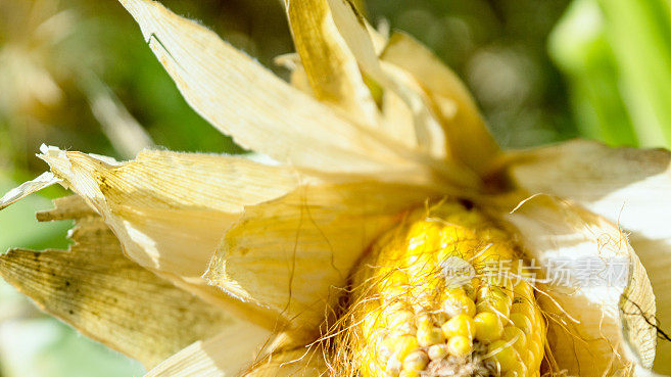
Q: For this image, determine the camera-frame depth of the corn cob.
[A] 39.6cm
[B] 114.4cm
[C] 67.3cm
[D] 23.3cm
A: D
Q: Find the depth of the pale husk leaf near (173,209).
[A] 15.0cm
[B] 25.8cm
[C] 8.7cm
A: B
